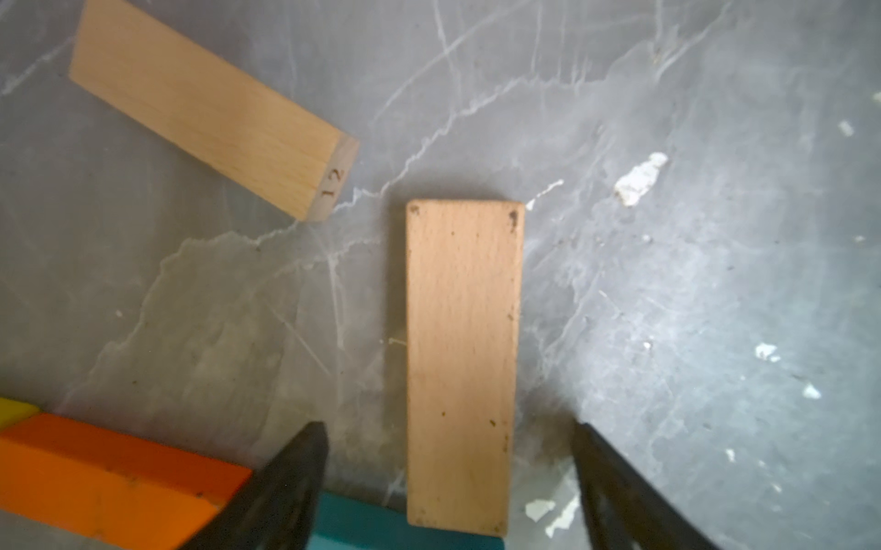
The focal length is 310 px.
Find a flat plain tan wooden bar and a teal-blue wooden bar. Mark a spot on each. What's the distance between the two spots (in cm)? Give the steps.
Flat plain tan wooden bar: pixel (463, 367), depth ≈ 8.3 cm
Teal-blue wooden bar: pixel (352, 524), depth ≈ 10.0 cm
Offset in the image plane ≈ 6.3 cm
Depth offset = 10.0 − 8.3 = 1.7 cm
Total distance = √(offset in the image plane² + depth offset²) = √(6.3² + 1.7²) = 6.5 cm
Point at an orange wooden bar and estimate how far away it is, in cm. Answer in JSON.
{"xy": [109, 480], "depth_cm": 10.2}
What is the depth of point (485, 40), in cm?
8.2
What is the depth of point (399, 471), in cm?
10.6
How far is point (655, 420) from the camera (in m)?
0.093
